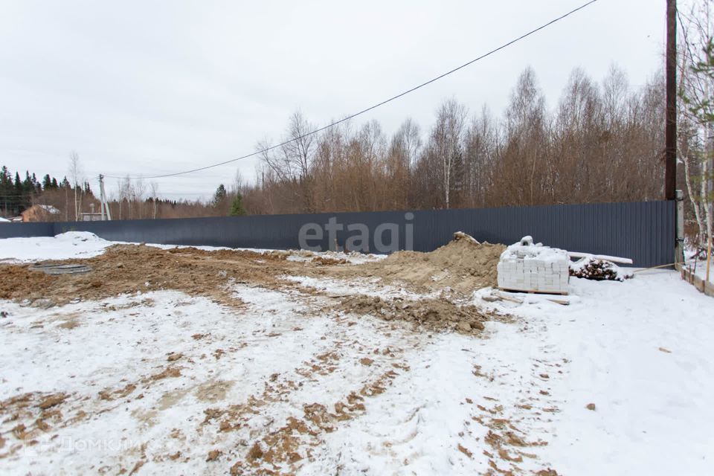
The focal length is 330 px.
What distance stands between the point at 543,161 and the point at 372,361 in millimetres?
17103

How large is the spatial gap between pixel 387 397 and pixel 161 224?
25856 millimetres

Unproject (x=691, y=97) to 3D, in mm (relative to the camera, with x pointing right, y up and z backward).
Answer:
(8484, 3558, -8453)

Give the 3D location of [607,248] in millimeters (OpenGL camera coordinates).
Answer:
(7308, -293, -9727)

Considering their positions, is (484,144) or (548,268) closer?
(548,268)

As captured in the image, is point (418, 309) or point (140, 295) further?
point (140, 295)

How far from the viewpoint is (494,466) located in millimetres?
2348

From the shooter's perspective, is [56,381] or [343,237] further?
[343,237]

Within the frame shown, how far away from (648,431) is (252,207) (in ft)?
145

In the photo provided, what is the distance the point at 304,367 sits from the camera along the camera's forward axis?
3.88 m

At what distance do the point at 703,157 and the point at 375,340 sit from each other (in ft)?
26.9

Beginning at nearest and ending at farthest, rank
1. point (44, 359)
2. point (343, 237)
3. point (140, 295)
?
1. point (44, 359)
2. point (140, 295)
3. point (343, 237)

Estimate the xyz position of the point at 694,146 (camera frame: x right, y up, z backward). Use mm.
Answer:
(9913, 2699, -9789)

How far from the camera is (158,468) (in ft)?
7.45

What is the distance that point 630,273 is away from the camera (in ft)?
27.5

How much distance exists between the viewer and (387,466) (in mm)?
2299

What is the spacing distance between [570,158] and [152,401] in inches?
745

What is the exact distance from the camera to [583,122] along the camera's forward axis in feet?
60.5

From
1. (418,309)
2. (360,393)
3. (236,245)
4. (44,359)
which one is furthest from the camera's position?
(236,245)

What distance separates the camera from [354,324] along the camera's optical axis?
217 inches

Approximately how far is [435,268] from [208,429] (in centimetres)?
839

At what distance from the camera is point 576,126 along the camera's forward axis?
18.0 metres

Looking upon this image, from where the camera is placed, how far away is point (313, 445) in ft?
8.27
